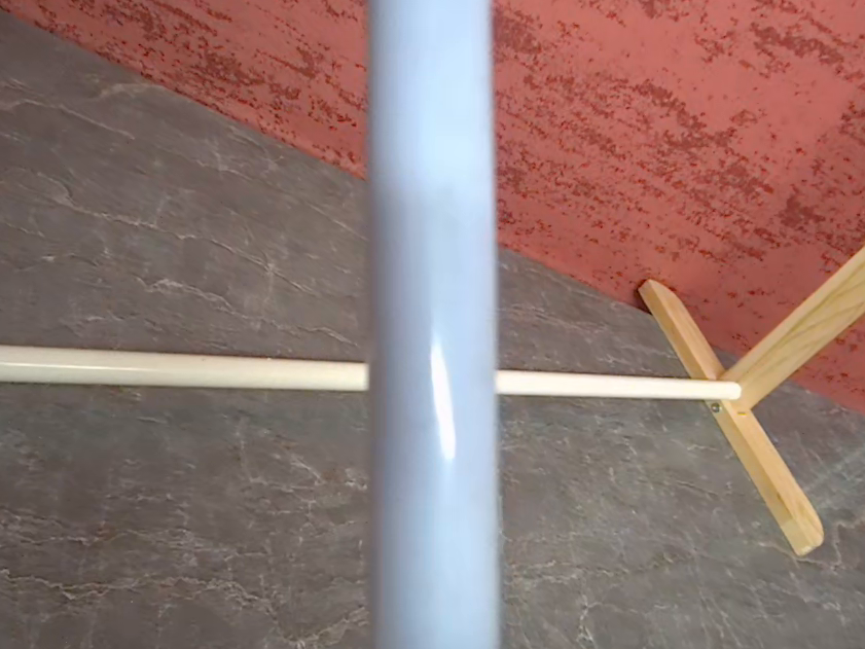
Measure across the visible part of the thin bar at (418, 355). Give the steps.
Physical size ≈ 1.0 cm
Edge pixels: (371, 355), (496, 355)
Size in the image = 496 - 371 = 125 px
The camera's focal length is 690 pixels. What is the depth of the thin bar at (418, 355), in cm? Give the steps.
Depth = focal length * physical size / size in the image = 690 * 1.0 / 125 = 5.5 cm
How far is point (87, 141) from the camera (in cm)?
39.2
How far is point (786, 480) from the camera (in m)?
0.481
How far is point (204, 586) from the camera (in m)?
0.267
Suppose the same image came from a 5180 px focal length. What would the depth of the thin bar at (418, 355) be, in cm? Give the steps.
Depth = focal length * physical size / size in the image = 5180 * 1.0 / 125 = 41.4 cm
